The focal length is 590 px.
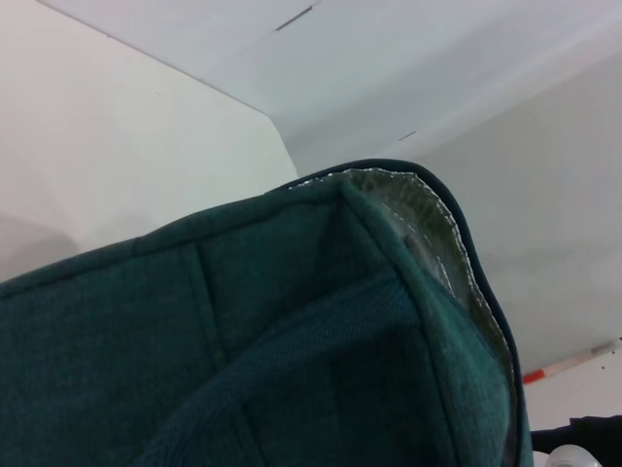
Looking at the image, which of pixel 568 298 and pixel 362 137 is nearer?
pixel 362 137

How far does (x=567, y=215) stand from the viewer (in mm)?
1438

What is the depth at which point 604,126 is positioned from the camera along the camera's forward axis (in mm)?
1347

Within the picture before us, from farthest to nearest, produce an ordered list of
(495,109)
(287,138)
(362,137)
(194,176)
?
(495,109) > (362,137) > (287,138) > (194,176)

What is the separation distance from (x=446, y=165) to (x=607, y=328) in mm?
605

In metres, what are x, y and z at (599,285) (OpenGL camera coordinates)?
(0.735, -0.122, -1.496)

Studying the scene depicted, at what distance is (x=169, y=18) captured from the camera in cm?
51.6

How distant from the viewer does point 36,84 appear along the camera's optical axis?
1.265 feet

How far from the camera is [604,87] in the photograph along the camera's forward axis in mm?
1317

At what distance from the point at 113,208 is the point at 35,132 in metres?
0.07

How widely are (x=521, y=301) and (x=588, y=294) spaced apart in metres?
0.16

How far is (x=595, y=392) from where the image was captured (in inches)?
63.12

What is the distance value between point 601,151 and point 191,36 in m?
1.13

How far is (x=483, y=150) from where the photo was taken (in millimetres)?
1414

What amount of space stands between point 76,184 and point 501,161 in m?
1.21

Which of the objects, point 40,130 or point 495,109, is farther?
point 495,109

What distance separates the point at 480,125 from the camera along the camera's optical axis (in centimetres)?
139.9

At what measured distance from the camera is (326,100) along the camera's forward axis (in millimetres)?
865

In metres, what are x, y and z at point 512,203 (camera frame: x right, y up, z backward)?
(0.504, 0.081, -1.447)

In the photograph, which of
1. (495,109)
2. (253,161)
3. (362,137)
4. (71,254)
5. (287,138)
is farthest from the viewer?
(495,109)

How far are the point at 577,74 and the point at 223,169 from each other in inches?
40.36

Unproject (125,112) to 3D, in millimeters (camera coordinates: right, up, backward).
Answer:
(-143, 99, -475)

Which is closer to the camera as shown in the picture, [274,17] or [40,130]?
[40,130]
